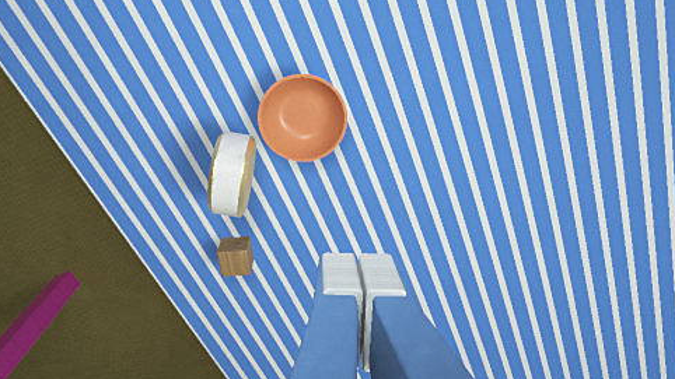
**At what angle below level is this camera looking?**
65 deg

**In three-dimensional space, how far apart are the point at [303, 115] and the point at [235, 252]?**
17.4 centimetres

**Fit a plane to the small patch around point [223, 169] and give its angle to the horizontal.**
28 deg

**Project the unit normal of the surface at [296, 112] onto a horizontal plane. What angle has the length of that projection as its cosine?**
90 deg

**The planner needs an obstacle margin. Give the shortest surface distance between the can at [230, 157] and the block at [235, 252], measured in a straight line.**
5.5 centimetres

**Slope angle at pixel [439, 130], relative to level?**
0 deg

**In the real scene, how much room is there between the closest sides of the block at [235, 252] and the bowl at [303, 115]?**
12.1 centimetres

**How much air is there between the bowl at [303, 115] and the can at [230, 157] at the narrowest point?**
0.8 centimetres

